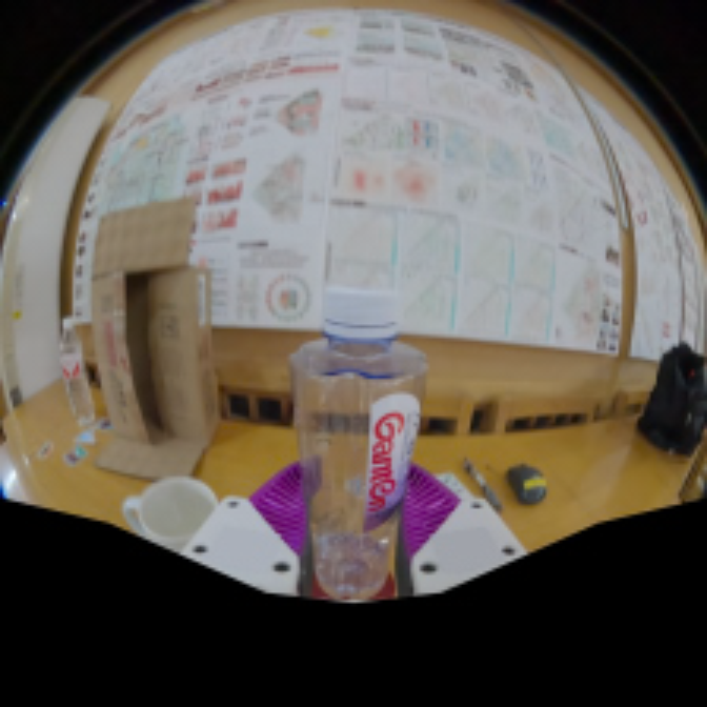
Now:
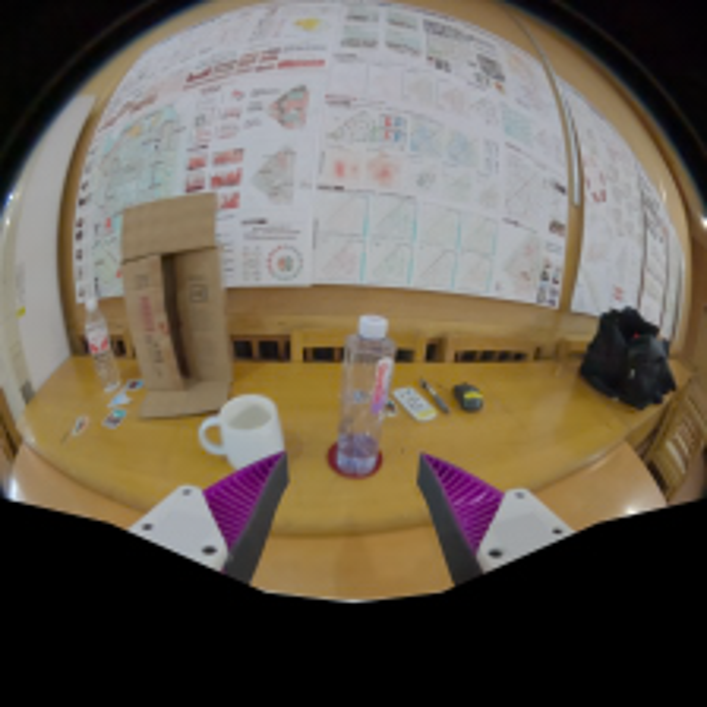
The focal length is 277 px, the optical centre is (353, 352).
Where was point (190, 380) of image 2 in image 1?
[162, 434]
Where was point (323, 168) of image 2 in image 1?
[339, 179]
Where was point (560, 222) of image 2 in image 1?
[614, 249]
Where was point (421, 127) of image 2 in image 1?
[455, 133]
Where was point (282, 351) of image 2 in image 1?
[285, 414]
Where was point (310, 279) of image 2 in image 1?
[320, 320]
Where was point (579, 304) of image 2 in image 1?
[636, 347]
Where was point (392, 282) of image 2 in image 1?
[430, 328]
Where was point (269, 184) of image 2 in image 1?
[273, 199]
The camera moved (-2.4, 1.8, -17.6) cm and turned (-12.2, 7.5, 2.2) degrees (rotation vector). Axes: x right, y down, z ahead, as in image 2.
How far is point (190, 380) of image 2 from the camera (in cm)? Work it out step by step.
Same point in image 1: (162, 434)
Lens distortion: too large to triangulate
Depth ≈ 55.5 cm
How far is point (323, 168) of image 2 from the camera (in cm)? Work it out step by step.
Same point in image 1: (339, 179)
Lens distortion: too large to triangulate
Depth ≈ 53.5 cm
